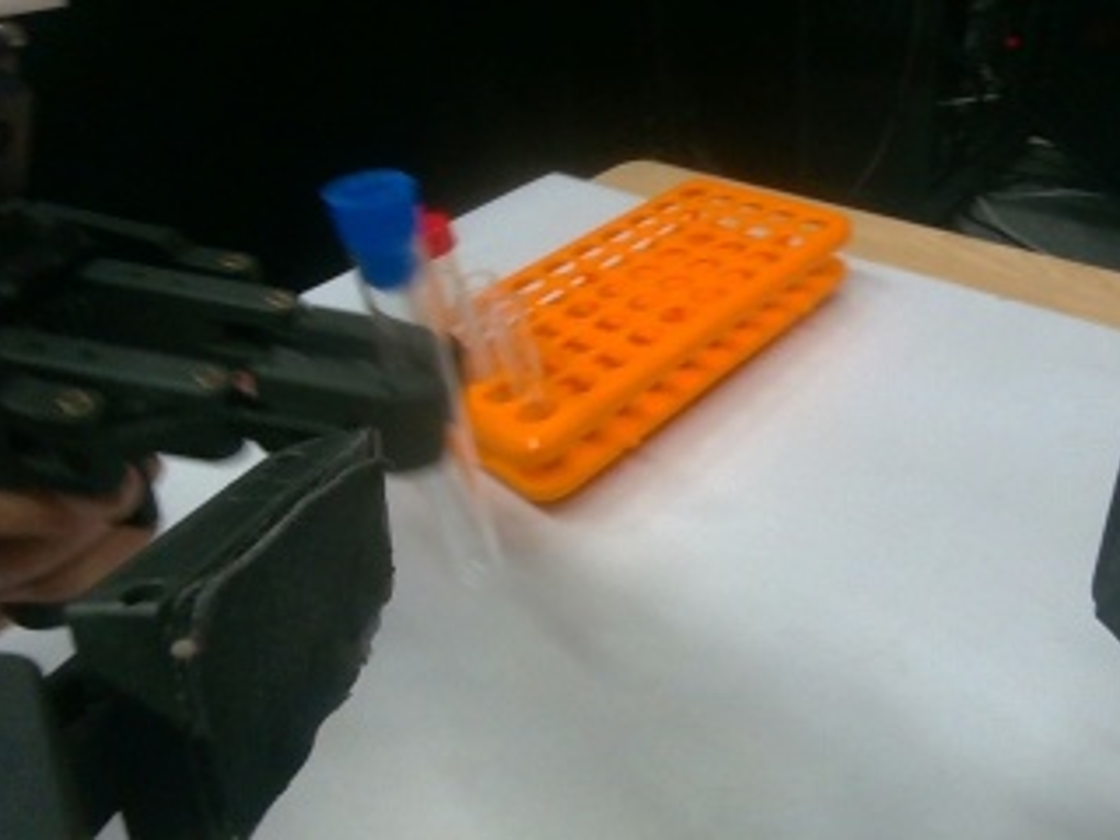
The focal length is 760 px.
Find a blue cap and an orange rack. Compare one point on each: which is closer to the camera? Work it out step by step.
Blue cap: pixel (369, 197), depth ≈ 14.7 cm
Orange rack: pixel (666, 295), depth ≈ 38.2 cm
Depths: 14.7 < 38.2
Closer: blue cap
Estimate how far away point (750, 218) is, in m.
0.443
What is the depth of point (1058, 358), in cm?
38.1
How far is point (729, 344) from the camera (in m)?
0.387
